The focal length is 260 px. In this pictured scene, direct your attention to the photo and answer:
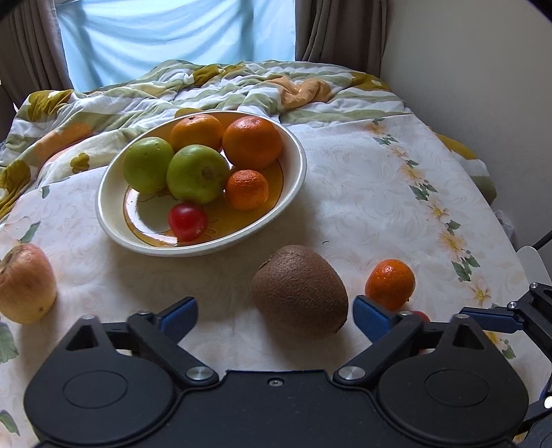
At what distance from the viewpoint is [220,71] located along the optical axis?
88.5cm

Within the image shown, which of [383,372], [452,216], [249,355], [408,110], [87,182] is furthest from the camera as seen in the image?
[408,110]

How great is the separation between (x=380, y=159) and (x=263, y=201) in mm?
164

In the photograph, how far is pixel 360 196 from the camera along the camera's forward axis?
0.24m

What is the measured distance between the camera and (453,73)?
597 mm

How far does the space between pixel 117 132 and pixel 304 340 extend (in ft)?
2.32

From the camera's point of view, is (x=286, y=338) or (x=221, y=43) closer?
(x=286, y=338)

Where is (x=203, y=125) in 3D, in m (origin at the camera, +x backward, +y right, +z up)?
(-0.225, -0.070, 0.112)

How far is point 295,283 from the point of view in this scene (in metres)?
0.15

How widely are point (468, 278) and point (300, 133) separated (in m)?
0.27

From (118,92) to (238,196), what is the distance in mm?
842

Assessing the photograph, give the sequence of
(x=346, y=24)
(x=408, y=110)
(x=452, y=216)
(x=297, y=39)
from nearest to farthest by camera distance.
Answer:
(x=452, y=216) → (x=408, y=110) → (x=346, y=24) → (x=297, y=39)

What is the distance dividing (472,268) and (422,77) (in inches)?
38.86

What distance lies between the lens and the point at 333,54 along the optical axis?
1056 millimetres

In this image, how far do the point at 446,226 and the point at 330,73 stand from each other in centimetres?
94.9

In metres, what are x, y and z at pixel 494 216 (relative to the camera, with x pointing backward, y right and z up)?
(-0.214, 0.249, 0.028)

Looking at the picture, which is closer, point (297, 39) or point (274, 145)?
point (274, 145)

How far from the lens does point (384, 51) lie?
937 mm

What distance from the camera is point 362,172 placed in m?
0.26

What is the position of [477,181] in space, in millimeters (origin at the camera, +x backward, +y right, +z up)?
(-419, 436, 128)

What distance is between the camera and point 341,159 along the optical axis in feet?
0.89

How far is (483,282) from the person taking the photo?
0.596ft

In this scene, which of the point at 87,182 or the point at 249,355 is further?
the point at 87,182
